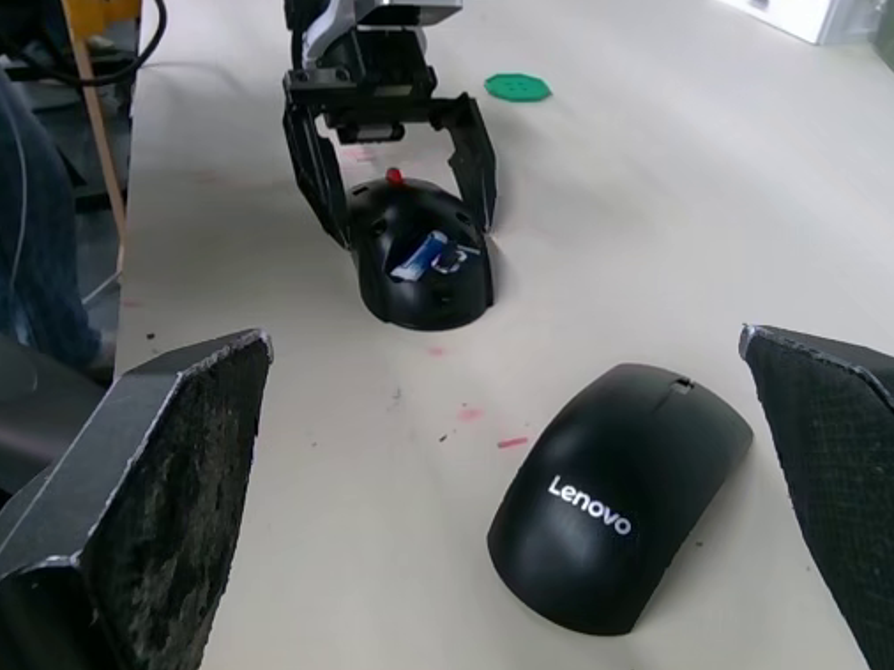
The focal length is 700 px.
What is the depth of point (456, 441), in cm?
24.9
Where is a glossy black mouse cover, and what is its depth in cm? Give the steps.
Pixel: (615, 483)
Edges: (536, 445), (683, 540)
Apparent size = √((683 − 536)² + (540 − 445)²) = 175 px
Physical size ≈ 5.1 cm
Distance from the camera = focal length × physical size ÷ apparent size = 700 × 5.1 ÷ 175 = 20.4 cm
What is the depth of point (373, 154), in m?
0.41
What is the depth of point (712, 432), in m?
0.23
